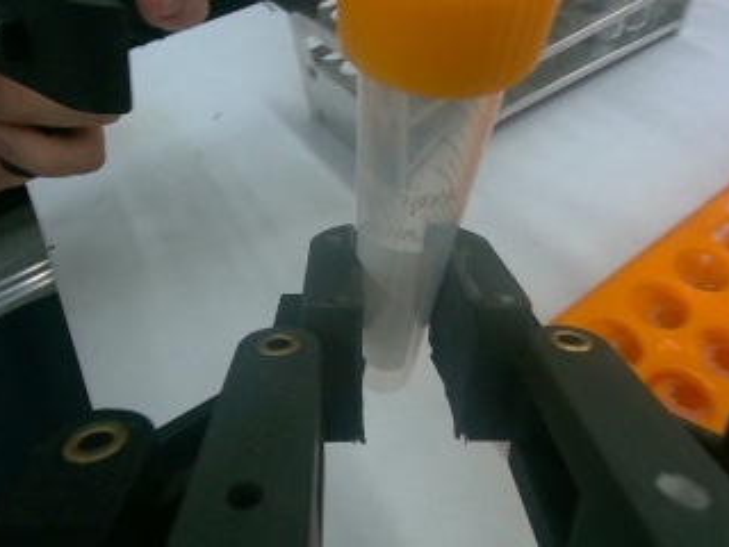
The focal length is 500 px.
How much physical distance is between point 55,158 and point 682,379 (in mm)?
225

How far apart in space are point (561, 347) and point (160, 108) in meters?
0.365

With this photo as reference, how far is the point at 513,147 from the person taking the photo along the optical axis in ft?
0.950

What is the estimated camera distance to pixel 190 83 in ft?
1.239

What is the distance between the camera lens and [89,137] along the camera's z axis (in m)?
0.195

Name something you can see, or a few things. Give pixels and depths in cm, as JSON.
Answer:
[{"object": "orange cap", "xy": [447, 46], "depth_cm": 4.9}]

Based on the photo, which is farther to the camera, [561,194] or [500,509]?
[561,194]

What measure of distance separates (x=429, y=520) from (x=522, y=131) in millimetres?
225

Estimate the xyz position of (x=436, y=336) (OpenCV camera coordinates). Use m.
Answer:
(0.014, 0.012, 0.096)

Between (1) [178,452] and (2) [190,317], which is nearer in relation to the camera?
(1) [178,452]

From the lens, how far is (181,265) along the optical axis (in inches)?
10.25

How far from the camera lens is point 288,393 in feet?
0.204

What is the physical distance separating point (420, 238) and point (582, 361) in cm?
2.9

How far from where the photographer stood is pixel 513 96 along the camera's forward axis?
0.945 feet

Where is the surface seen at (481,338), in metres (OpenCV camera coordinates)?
(0.018, 0.010, 0.077)

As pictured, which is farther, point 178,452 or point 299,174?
point 299,174

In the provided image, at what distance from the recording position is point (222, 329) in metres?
0.232

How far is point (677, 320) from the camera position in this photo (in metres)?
0.157
